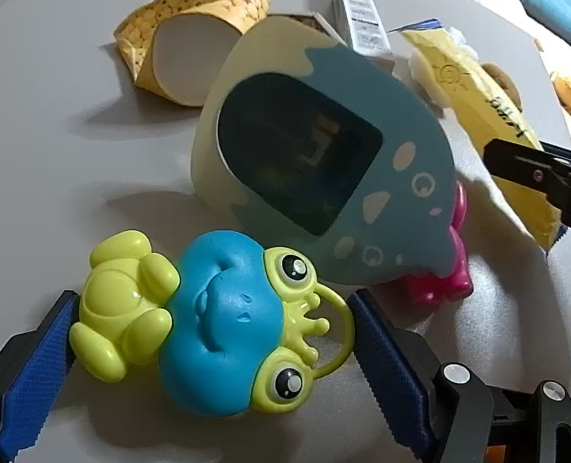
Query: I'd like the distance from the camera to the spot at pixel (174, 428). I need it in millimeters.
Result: 106 mm
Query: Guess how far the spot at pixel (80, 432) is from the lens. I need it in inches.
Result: 4 in
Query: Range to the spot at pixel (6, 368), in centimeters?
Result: 6 cm
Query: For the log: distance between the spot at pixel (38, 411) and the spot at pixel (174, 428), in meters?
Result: 0.05 m
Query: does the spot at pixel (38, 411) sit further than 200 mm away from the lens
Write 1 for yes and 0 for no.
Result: 0
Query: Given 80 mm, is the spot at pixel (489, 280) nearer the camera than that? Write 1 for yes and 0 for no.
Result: 0
